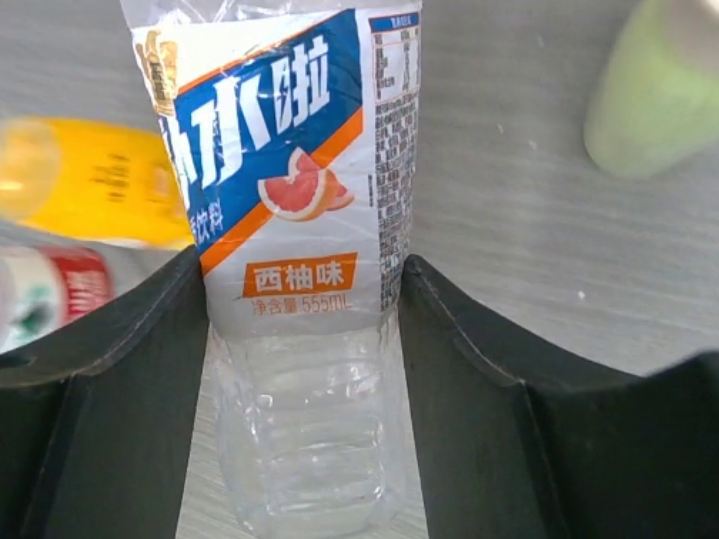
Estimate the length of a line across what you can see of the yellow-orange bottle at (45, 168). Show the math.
Actual size ~ 4.9 cm
Edge pixels: (37, 229), (52, 119)
Size in the image = sqrt((52 - 37)**2 + (229 - 119)**2) = 111 px
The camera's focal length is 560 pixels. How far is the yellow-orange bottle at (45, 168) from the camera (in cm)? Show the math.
Distance from the camera = focal length * actual size / size in the image = 560 * 4.9 / 111 = 24.7 cm
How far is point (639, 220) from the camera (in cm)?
30.9
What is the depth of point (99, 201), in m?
0.256
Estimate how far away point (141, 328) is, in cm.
9.1
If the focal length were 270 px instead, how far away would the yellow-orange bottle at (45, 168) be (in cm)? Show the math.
Distance from the camera = focal length * actual size / size in the image = 270 * 4.9 / 111 = 11.9 cm
